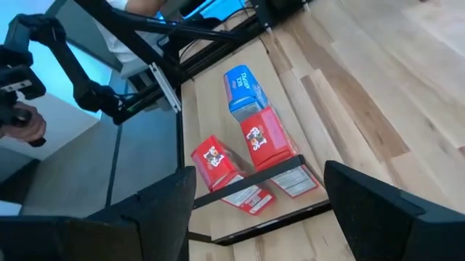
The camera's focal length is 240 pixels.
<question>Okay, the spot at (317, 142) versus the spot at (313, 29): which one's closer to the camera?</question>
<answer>The spot at (317, 142) is in front.</answer>
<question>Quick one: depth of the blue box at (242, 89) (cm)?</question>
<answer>Its depth is about 31.3 centimeters.</answer>
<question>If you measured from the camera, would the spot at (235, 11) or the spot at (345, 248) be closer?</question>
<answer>The spot at (345, 248) is nearer the lens.</answer>
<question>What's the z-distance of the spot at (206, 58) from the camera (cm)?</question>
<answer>That's 69.9 centimeters.</answer>
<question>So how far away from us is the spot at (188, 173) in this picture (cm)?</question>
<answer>Approximately 9.4 centimeters.</answer>
